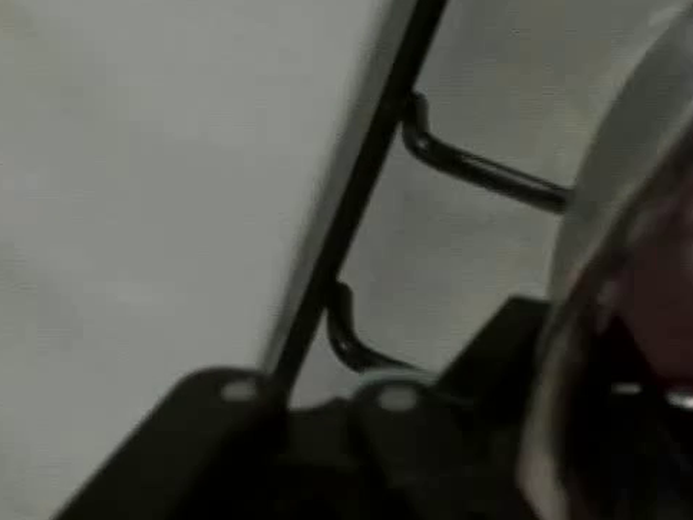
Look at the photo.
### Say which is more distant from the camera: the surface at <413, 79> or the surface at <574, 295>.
surface at <413, 79>

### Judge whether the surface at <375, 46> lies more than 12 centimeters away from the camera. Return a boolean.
True

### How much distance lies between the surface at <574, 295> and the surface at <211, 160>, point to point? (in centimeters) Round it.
15

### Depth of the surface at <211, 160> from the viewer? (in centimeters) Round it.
27

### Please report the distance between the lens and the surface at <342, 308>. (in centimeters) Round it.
28

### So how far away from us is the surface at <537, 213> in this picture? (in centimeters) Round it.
29

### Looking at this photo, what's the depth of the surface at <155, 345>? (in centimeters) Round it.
30

